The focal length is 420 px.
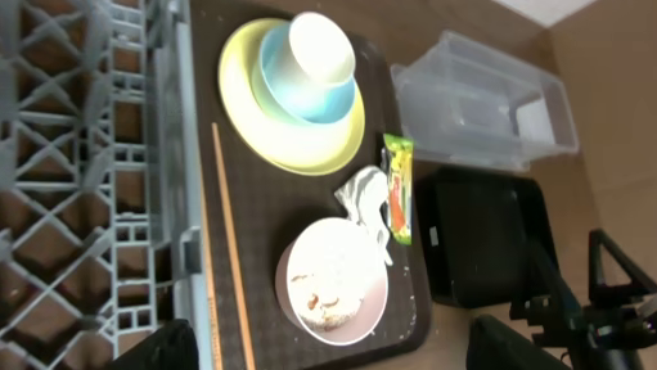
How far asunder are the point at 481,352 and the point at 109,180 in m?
0.326

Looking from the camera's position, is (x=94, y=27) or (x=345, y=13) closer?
(x=94, y=27)

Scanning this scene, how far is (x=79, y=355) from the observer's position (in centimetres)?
30.0

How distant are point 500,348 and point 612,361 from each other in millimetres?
372

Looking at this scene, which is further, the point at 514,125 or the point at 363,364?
the point at 514,125

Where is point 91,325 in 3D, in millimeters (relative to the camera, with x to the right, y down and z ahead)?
(-176, 105, 306)

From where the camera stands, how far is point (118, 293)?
0.320m

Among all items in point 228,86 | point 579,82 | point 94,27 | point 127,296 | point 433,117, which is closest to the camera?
point 127,296

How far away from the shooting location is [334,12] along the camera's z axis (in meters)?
0.564

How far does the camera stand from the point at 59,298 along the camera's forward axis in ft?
0.986

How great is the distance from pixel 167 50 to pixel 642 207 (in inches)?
36.03

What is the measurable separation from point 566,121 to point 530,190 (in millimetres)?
124

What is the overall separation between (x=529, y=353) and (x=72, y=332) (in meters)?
0.329

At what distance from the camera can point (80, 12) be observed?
14.05 inches

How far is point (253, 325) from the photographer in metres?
0.385

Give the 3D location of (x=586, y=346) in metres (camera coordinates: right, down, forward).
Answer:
(0.227, 0.142, 0.361)

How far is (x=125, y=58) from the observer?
0.372m

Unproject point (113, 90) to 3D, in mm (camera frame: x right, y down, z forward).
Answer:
(-183, -80, 354)

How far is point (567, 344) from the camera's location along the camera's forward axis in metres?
0.371

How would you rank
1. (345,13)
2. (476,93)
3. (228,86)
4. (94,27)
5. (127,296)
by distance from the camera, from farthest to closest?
(476,93)
(345,13)
(228,86)
(94,27)
(127,296)

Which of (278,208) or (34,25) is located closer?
(34,25)

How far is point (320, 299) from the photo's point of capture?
41.5 cm

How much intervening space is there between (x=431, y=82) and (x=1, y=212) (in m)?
0.459
